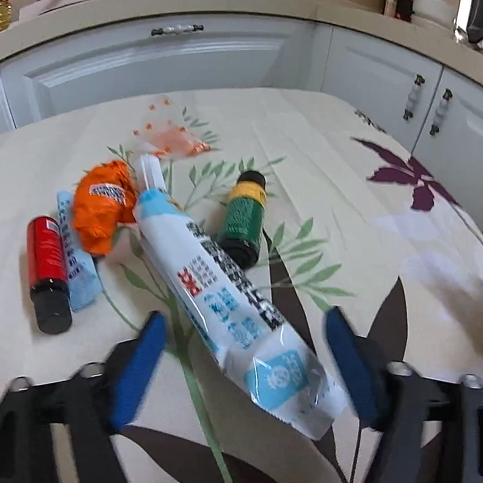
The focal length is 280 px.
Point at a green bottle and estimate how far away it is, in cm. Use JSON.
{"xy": [245, 217], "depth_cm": 14.4}
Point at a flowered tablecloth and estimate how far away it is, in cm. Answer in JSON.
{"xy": [330, 145], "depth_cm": 25.1}
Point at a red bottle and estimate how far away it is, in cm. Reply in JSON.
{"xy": [46, 273], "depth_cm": 11.2}
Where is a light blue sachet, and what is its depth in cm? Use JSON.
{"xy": [77, 257], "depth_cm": 13.2}
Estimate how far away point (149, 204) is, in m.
0.127
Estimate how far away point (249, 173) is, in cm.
17.7
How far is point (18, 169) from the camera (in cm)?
20.9
